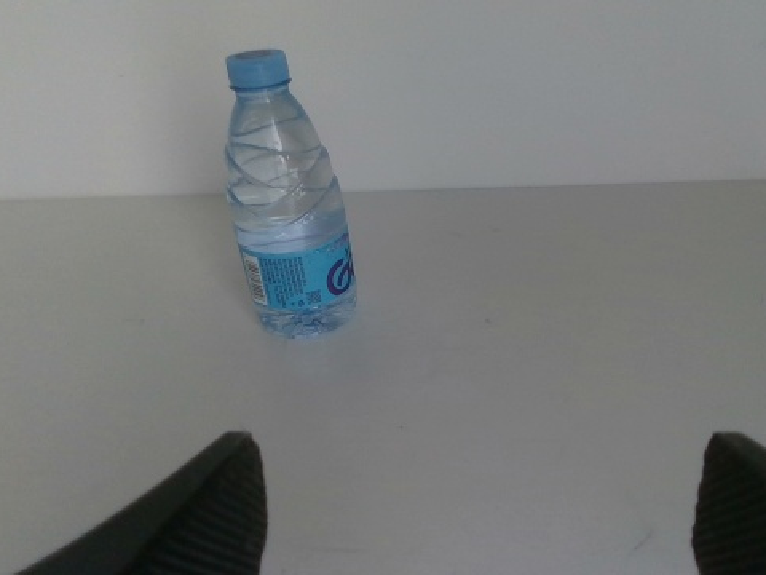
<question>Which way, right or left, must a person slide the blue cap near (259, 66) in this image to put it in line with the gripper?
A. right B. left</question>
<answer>A</answer>
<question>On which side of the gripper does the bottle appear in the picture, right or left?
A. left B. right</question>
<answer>A</answer>
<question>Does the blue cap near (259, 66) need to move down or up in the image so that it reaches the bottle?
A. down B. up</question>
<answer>A</answer>
